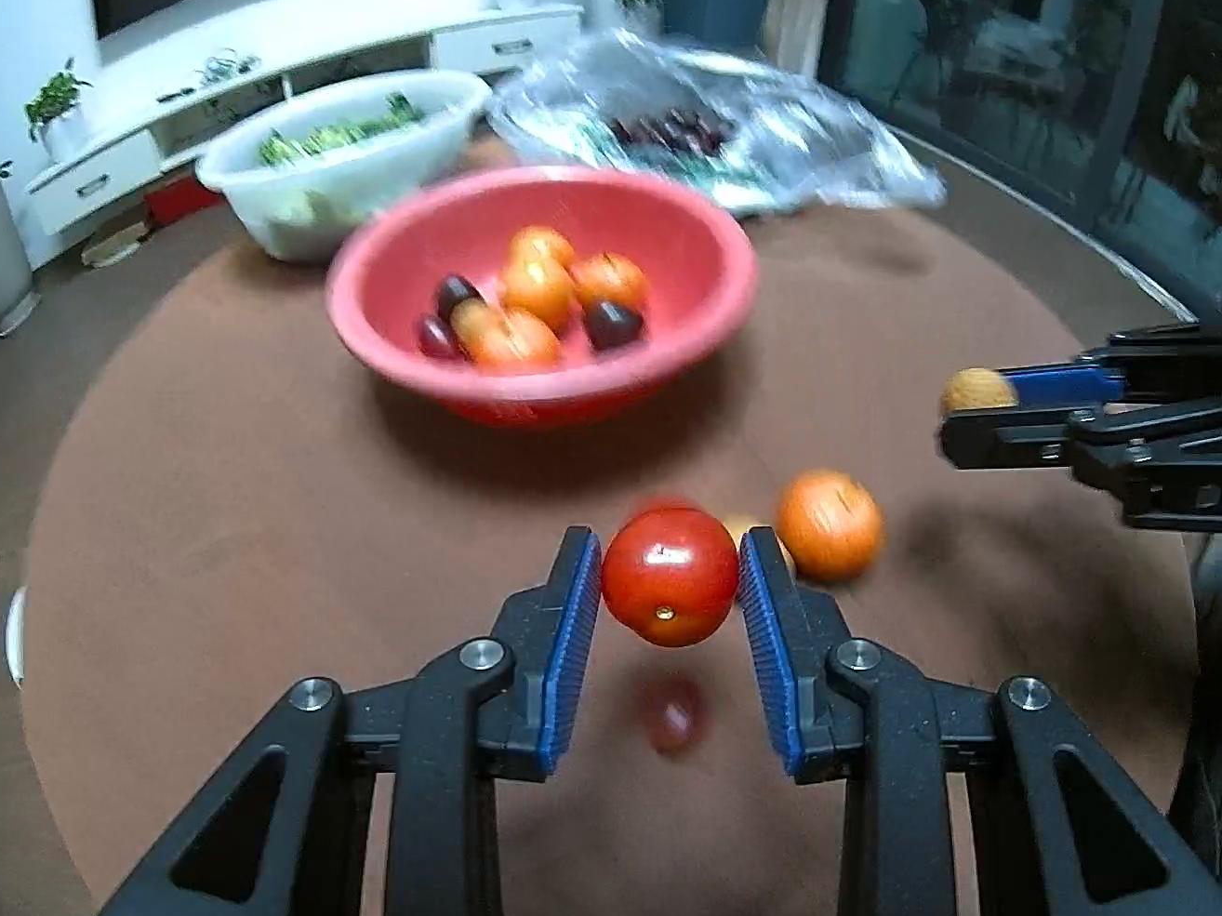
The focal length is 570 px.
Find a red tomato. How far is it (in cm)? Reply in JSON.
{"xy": [670, 588], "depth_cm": 11.1}
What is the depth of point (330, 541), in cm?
19.9
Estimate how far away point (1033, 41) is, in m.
1.604
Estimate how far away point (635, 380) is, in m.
0.197
